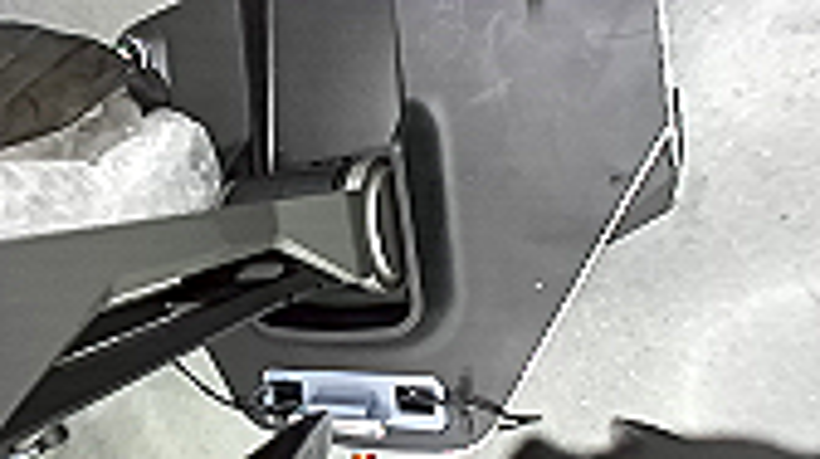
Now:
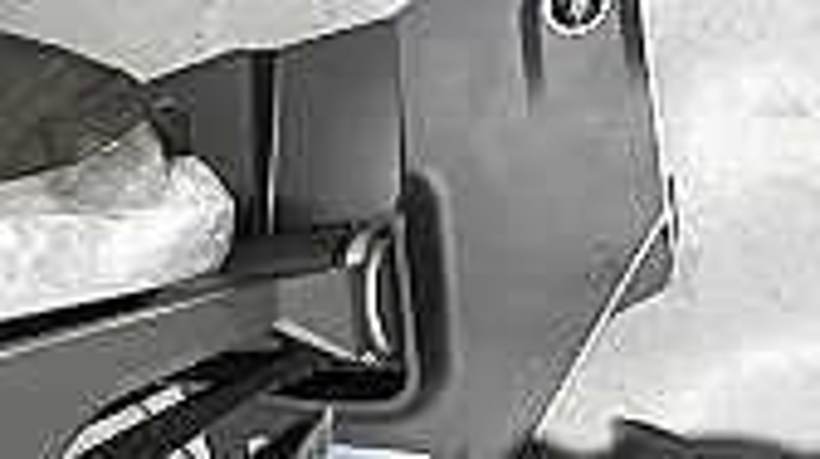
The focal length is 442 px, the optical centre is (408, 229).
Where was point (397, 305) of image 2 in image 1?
[398, 231]
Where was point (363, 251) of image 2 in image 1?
[363, 175]
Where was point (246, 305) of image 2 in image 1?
[245, 222]
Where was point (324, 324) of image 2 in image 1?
[326, 246]
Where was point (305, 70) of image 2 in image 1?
[296, 2]
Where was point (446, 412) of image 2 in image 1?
[451, 335]
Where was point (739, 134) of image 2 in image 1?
[753, 52]
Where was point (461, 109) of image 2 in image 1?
[458, 30]
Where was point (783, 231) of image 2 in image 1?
[795, 153]
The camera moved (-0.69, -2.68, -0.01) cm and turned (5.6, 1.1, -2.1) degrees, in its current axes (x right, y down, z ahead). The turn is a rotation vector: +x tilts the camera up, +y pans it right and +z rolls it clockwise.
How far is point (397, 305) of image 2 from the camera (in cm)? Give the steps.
Same point in image 1: (398, 231)
Lens distortion: small
With the camera's turn undone = (398, 231) rotated by (-5.6, -1.1, 2.1) degrees = (389, 274)
Shift in y = 274 - 305 = -31 px
Pixels from centre = 274 - 229 = 45 px
Depth = (focal length * move down - pixels from centre * move ahead) / shift = (442 * (-2.68) - 45 * (-0.01)) / (-31) = (-1184.56 - (-0.45)) / (-31) = -1184.11 / (-31) = 38.2 cm
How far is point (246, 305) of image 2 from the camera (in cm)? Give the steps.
Same point in image 1: (245, 222)
Lens distortion: small
With the camera's turn undone = (245, 222) rotated by (-5.6, -1.1, 2.1) degrees = (234, 259)
Shift in y = 259 - 305 = -46 px
Pixels from centre = 259 - 229 = 30 px
Depth = (focal length * move down - pixels from centre * move ahead) / shift = (442 * (-2.68) - 30 * (-0.01)) / (-46) = (-1184.56 - (-0.3)) / (-46) = -1184.26 / (-46) = 25.7 cm
